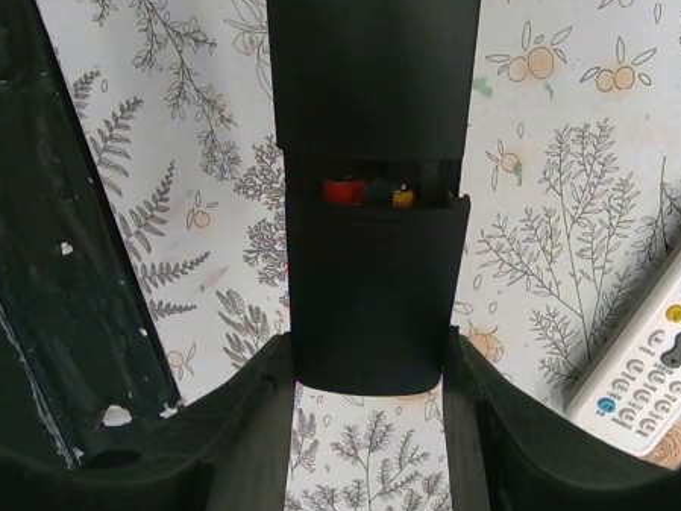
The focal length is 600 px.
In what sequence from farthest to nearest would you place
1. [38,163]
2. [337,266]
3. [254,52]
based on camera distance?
[38,163] → [254,52] → [337,266]

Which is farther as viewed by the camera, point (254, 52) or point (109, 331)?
point (109, 331)

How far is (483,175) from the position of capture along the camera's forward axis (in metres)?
0.262

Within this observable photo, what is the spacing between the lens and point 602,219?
26.5 cm

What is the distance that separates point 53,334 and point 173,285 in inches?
2.63

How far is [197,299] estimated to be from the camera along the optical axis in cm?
28.6

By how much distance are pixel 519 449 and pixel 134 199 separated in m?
0.233

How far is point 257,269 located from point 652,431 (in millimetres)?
203

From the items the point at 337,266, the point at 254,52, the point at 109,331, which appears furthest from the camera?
the point at 109,331

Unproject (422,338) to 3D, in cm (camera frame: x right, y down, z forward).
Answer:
(1.9, 1.9, 13.8)

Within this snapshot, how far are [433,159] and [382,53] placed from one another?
23 millimetres

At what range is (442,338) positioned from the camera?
141 millimetres

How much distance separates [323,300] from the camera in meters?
0.134

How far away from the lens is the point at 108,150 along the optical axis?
0.265 m

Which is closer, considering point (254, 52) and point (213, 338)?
point (254, 52)

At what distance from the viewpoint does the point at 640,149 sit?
0.255 metres

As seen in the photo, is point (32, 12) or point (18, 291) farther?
point (18, 291)

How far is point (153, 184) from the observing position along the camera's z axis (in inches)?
10.58

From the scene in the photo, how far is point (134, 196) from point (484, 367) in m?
0.203

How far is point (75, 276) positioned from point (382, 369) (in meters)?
0.198

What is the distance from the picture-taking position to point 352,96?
111mm

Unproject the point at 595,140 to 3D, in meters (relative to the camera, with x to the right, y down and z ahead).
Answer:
(0.111, -0.050, 0.255)

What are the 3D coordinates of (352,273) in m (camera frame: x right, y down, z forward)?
(0.003, 0.004, 0.129)
